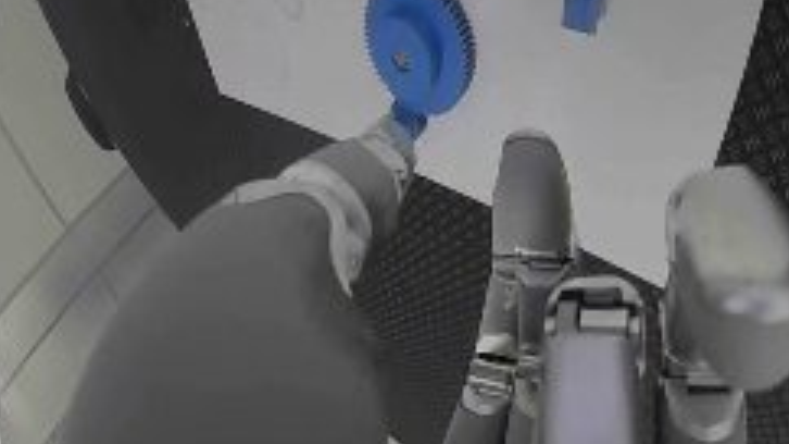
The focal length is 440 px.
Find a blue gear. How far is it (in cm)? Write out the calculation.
Pixel: (418, 31)
Edge pixels: (375, 65), (469, 18)
Apparent size = sqrt((469 - 375)**2 + (65 - 18)**2) = 105 px
Physical size ~ 4.8 cm
Depth = focal length * physical size / apparent size = 440 * 4.8 / 105 = 20.1 cm
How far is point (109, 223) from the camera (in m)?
1.647
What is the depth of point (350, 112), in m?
0.277
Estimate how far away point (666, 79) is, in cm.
14.8
